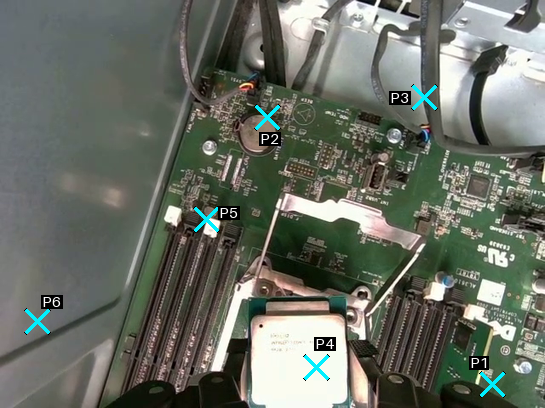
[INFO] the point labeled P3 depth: 5.5 inches
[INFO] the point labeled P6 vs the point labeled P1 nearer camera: The point labeled P6
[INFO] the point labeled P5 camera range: 7.1 inches
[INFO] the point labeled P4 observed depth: 5.4 inches
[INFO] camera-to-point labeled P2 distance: 7.0 inches
